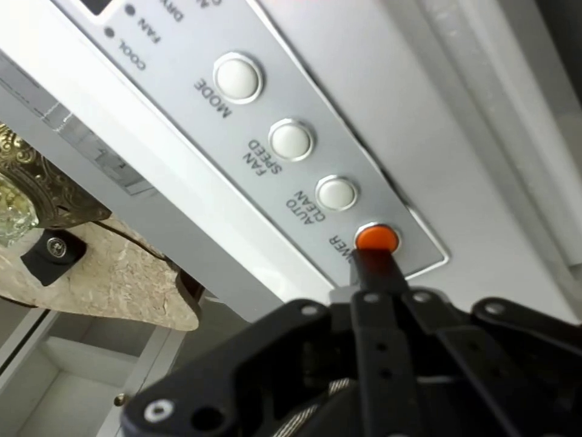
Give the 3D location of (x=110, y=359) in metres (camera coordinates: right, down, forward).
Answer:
(-0.603, 0.472, 1.488)

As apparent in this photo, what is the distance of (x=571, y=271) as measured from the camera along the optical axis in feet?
0.613

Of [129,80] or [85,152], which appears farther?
[85,152]

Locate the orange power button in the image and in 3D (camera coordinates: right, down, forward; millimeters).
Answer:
(376, 237), at (32, 7, 167)

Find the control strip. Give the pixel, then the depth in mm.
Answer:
(264, 110), 143 mm

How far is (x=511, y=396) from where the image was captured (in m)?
0.080

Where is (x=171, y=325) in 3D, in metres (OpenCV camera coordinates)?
(-0.230, 0.205, 0.858)

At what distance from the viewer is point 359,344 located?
99mm

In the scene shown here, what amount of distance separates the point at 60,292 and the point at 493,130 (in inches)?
36.55

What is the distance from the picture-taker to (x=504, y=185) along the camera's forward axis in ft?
0.505

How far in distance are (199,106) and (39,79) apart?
2.08 inches

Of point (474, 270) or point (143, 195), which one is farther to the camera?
point (143, 195)

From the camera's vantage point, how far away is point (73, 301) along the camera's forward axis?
2.974ft

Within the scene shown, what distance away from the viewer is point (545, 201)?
0.163 m

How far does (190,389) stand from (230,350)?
0.015 m

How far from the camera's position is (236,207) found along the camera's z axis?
16.7cm

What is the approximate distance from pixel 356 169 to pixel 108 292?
789mm

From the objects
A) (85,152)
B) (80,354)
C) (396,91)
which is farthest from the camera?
(80,354)

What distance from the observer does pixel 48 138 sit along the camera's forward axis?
9.02 inches
